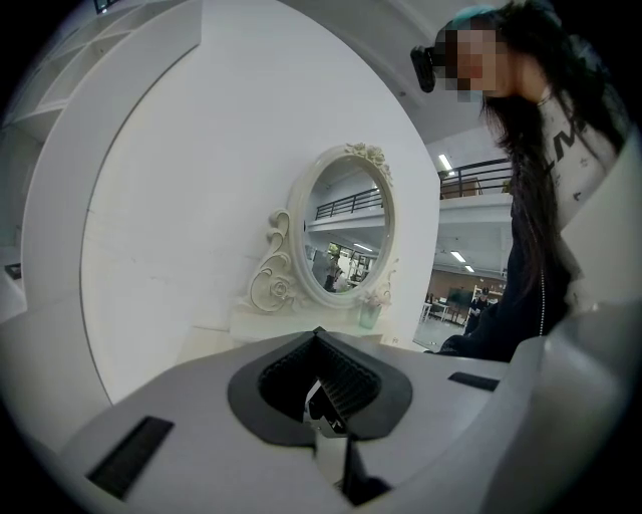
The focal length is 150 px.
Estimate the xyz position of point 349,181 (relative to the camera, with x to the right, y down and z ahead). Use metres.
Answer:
(0.126, -0.310, 0.580)

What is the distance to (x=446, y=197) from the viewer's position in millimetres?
2542

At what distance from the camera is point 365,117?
0.59m

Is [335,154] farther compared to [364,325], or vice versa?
[364,325]

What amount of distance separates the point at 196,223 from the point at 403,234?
0.90m

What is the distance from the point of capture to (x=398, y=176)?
715mm

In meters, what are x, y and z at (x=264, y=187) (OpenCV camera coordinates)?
(-0.172, -0.218, 0.438)

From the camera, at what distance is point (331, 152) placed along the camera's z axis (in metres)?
0.48

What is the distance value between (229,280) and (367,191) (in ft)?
2.13

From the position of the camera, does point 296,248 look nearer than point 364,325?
Yes

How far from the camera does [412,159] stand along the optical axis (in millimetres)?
796

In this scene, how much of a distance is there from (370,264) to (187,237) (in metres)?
0.71

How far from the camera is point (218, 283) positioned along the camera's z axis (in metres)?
0.40

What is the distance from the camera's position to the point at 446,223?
2.37 m

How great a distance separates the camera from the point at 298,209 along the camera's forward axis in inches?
17.44

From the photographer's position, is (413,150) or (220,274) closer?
(220,274)

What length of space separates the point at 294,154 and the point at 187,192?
366 millimetres

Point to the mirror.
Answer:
(346, 235)
